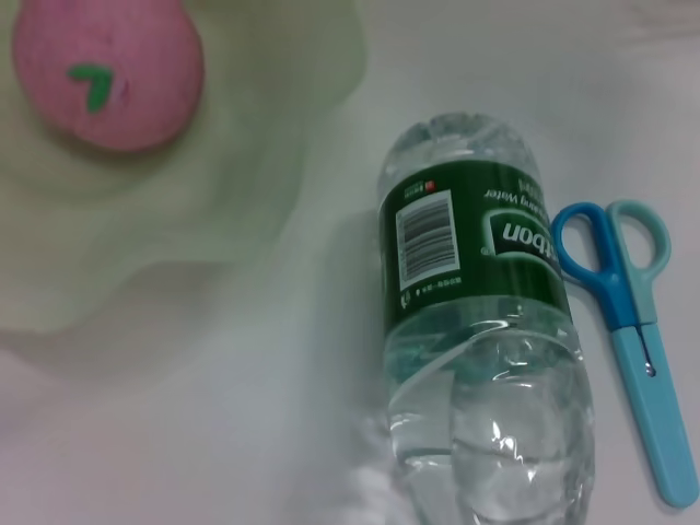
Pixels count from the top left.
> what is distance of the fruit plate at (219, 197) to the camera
0.273 metres
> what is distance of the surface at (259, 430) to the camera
0.248 metres
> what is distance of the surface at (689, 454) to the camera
0.254 metres
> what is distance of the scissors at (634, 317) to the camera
0.269 metres
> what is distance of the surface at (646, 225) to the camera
0.292 metres
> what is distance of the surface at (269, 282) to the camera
0.266 metres
